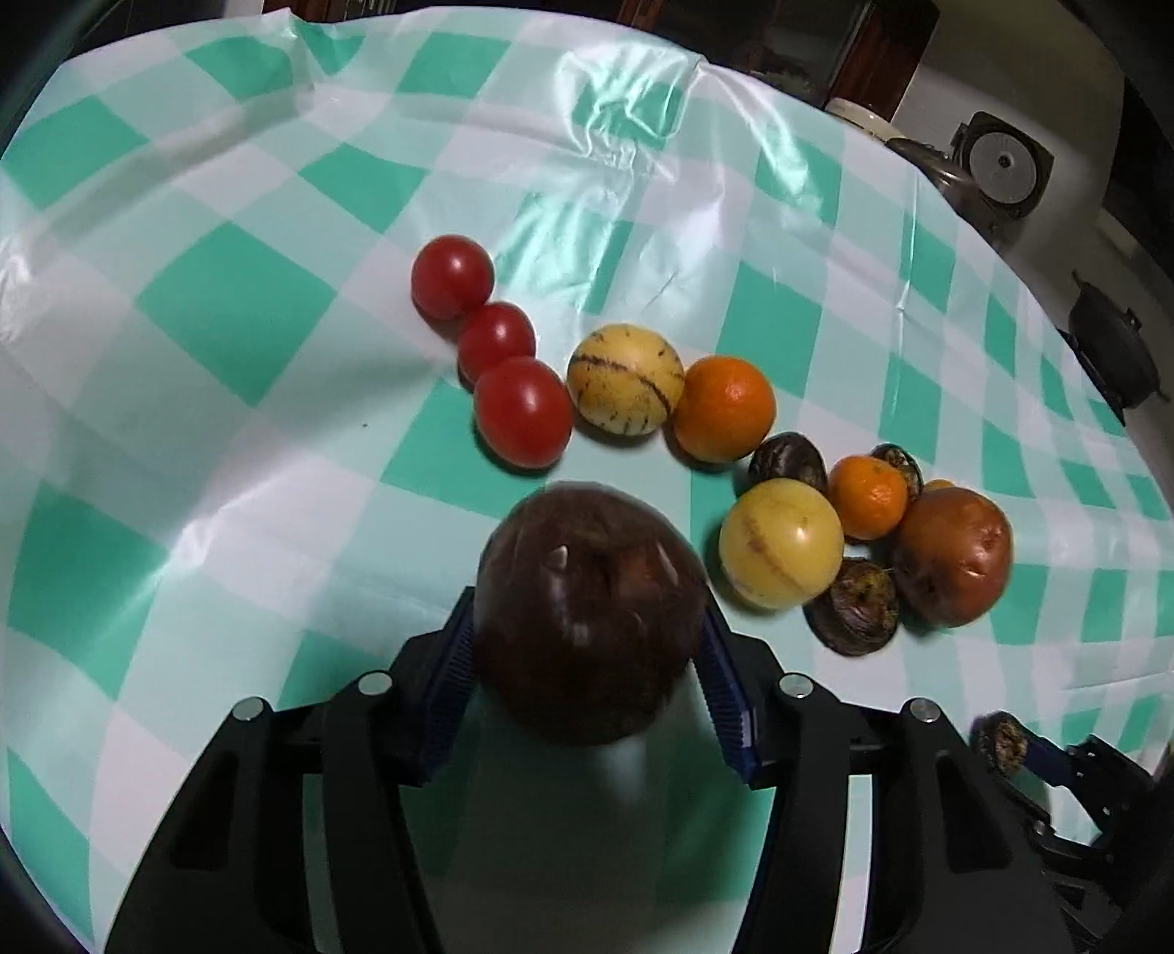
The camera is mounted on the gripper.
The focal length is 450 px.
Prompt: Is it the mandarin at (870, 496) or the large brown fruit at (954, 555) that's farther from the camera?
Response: The mandarin.

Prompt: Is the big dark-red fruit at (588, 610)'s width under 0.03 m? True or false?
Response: False.

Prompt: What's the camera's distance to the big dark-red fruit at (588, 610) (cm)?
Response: About 8.2 cm.

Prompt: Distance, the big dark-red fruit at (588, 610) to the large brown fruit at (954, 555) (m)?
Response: About 0.158 m.

